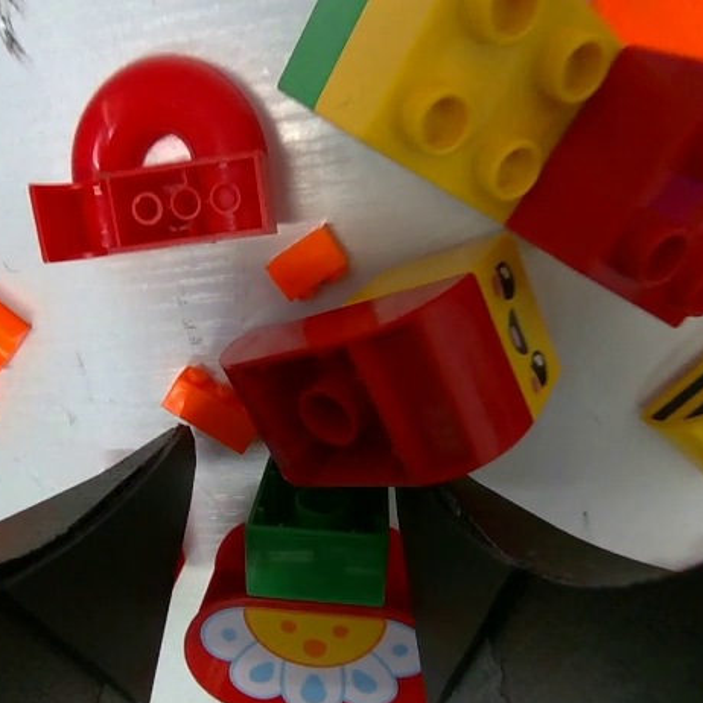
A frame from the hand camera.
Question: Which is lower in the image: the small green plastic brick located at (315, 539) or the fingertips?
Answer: the small green plastic brick located at (315, 539)

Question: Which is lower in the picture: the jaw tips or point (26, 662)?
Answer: point (26, 662)

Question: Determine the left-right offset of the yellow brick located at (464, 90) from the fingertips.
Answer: right: 3 cm

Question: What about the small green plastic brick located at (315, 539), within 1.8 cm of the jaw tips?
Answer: no

